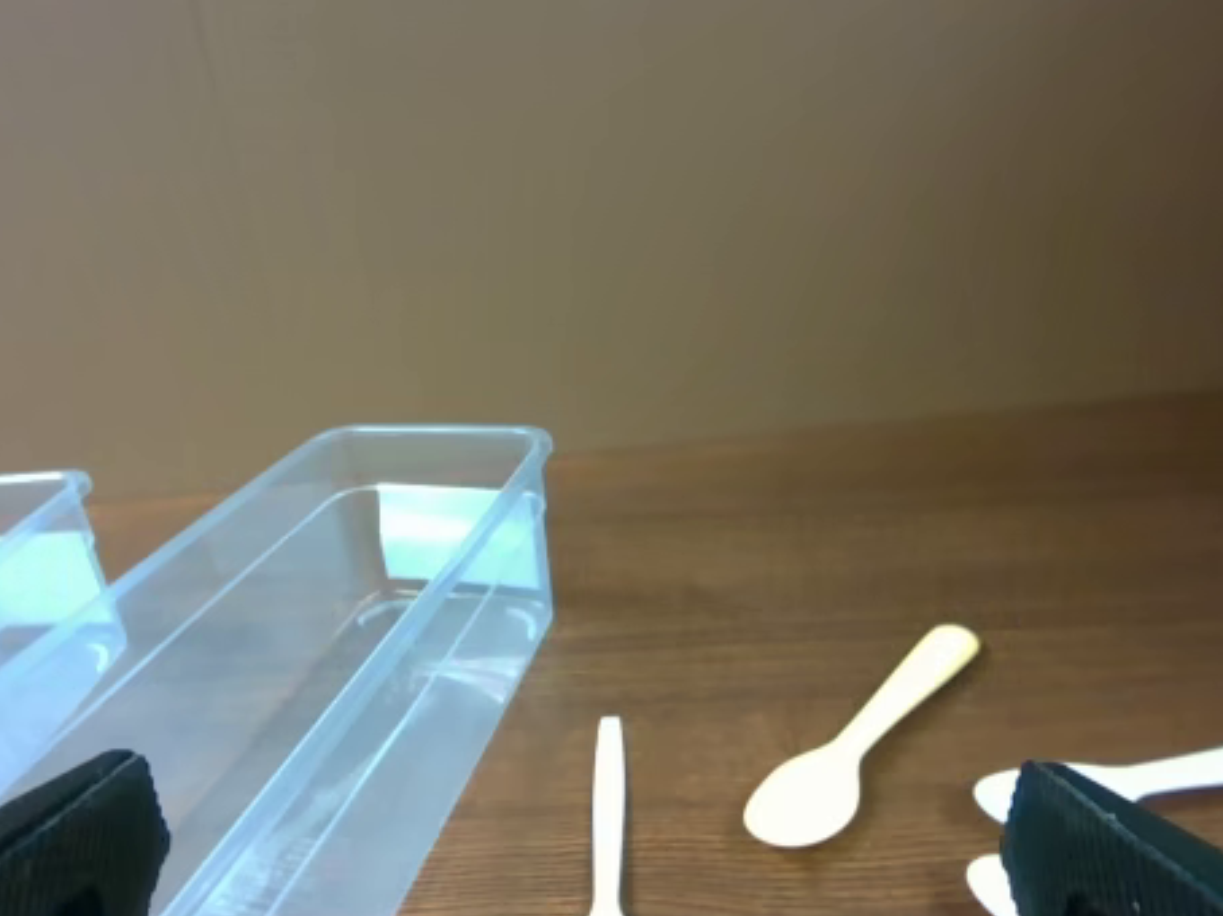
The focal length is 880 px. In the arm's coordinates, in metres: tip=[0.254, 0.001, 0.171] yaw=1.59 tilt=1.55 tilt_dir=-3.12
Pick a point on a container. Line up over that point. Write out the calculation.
Container: pixel (329, 626)
Going straight down, the gripper lands: below the picture
Error right in the picture ≈ -0.151 m
Error up in the picture ≈ 0.299 m
Picture right, in the arm's axes = (cos(yaw), sin(yaw)) = (cos(1.59), sin(1.59)) = (-0.019, 1.000)
Picture up, in the arm's axes = (-sin(yaw), cos(yaw)) = (-1.000, -0.019)
Move = error right × picture right + error up × picture up = -0.151 × (-0.019, 1.000) + 0.299 × (-1.000, -0.019) = (-0.296, -0.157) m
New position = tip + move = (0.254, 0.001) + (-0.296, -0.157) = (-0.042, -0.156) m
Length of the move = √((-0.296)² + (-0.157)²) = 0.335 m
Lined up already (within 0.02 m)? 0.335 ≥ 0.02, so no
